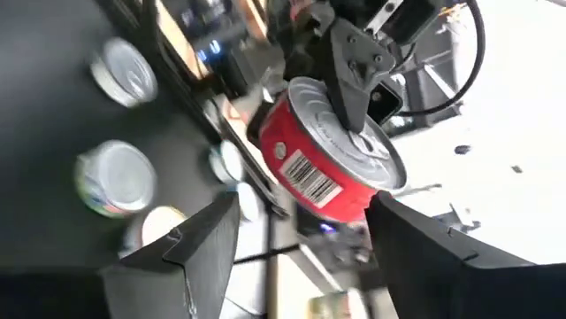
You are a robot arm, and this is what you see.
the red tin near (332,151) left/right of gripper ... right
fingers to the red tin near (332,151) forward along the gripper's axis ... 32mm
